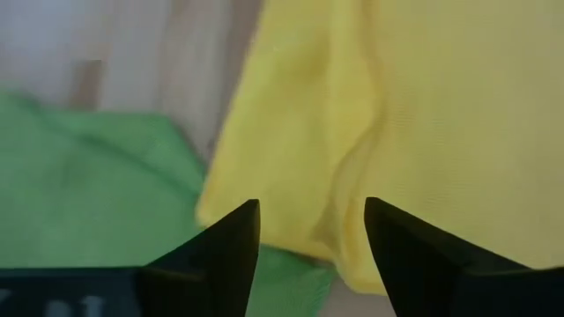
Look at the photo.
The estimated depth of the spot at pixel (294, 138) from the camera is 18 cm.
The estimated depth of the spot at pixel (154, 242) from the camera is 18 cm.
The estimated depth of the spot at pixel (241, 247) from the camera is 8 cm.
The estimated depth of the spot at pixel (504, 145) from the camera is 16 cm.
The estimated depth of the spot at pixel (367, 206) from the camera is 10 cm.
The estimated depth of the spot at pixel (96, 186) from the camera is 19 cm.
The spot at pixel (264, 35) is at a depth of 20 cm.
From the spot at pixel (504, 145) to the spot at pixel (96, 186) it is 26 cm.
